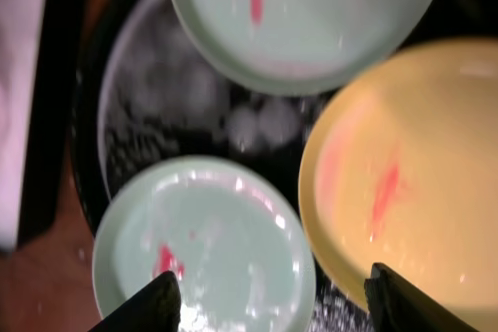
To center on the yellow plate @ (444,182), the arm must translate right.
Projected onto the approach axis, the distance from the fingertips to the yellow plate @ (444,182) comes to 13 centimeters.
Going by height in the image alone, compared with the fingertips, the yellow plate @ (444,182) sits higher.
